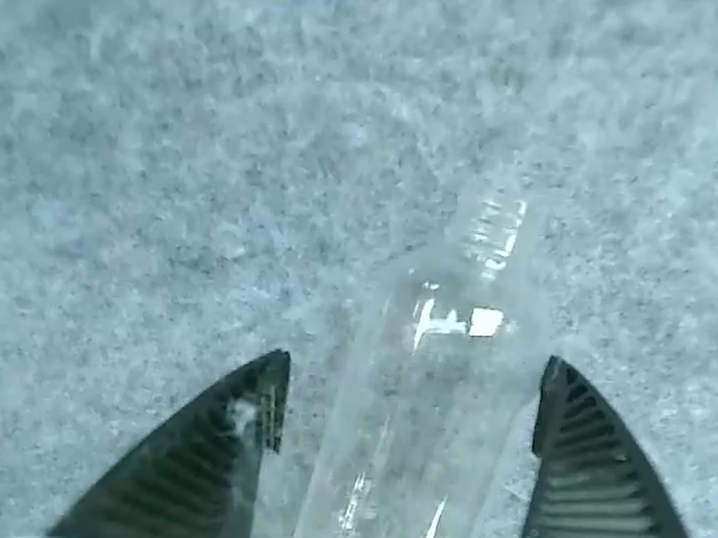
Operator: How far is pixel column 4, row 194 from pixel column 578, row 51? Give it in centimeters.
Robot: 13.5 cm or so.
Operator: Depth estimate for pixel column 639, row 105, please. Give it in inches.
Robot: Around 5.5 in.
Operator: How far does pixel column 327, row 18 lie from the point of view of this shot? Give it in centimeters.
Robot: Approximately 13.1 cm.
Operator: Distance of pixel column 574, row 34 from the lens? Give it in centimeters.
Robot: Depth: 13.4 cm.
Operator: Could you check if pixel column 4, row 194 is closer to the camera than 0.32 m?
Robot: yes
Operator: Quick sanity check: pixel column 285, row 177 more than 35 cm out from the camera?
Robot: no
